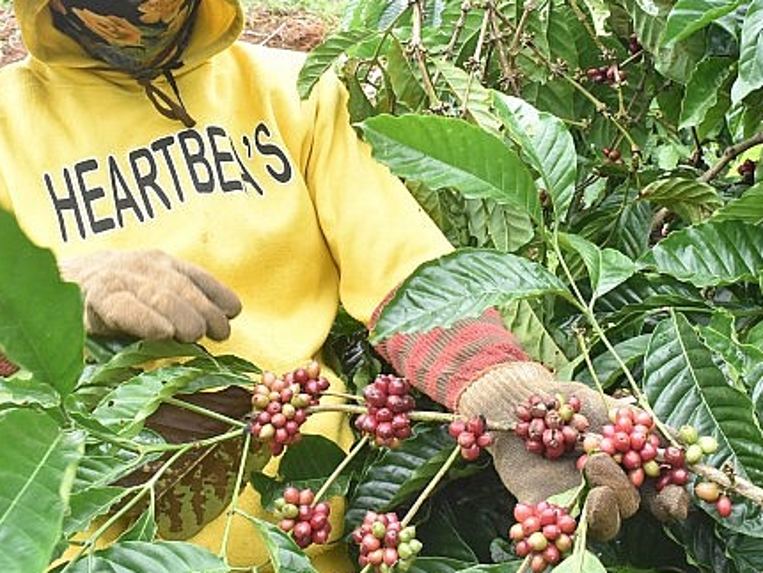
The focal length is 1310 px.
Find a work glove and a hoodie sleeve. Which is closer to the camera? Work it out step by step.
Work glove: at (536, 467), depth ≈ 110.8 cm
Hoodie sleeve: at (393, 252), depth ≈ 135.2 cm
Compare the depths: 110.8 < 135.2
Closer: work glove
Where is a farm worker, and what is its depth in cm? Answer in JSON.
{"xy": [155, 172], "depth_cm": 142.8}
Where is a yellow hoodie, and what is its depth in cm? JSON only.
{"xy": [133, 192], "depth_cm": 141.6}
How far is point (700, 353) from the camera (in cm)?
108.7
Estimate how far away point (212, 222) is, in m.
1.40
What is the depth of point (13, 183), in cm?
139.3
